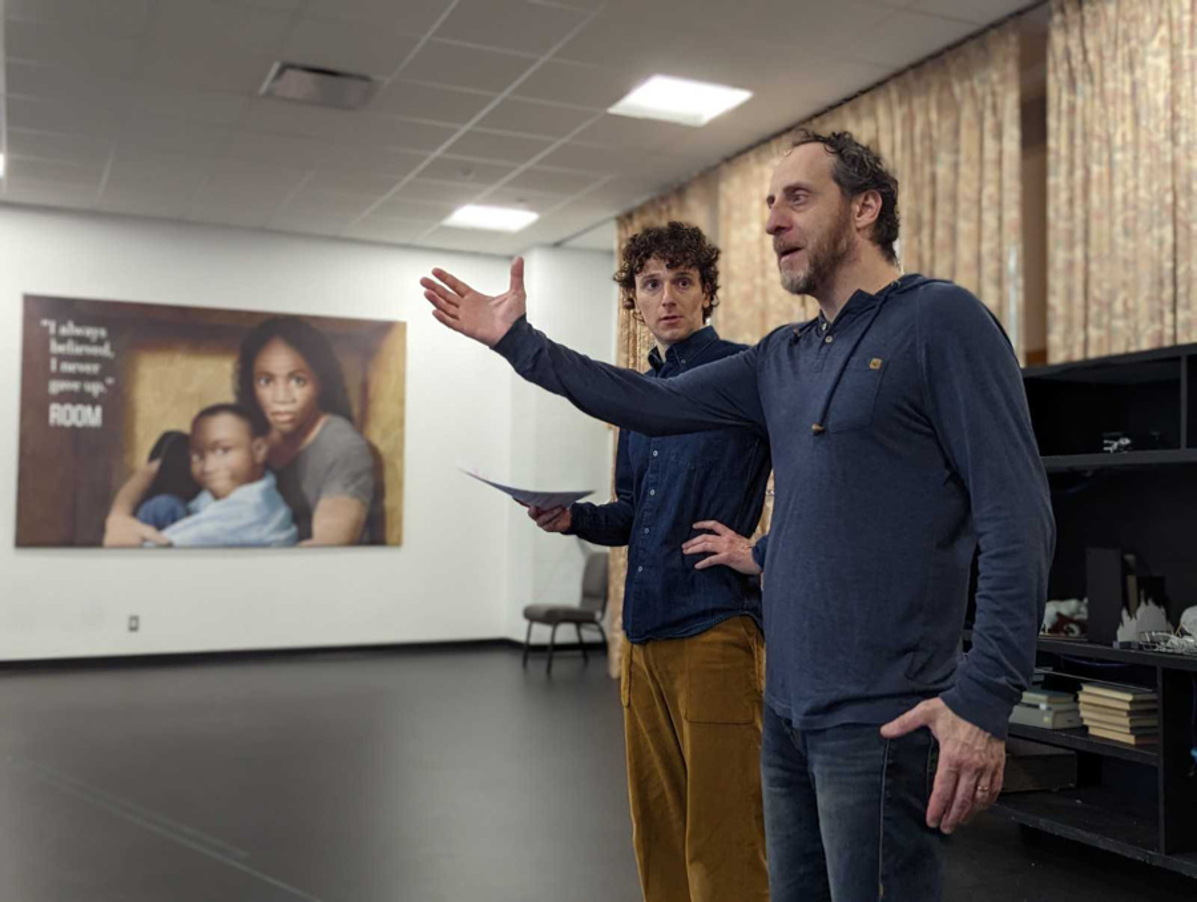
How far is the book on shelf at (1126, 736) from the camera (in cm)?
378.1
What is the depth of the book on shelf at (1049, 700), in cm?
410.2
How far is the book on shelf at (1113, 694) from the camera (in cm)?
382.0
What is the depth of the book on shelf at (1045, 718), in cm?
406.6
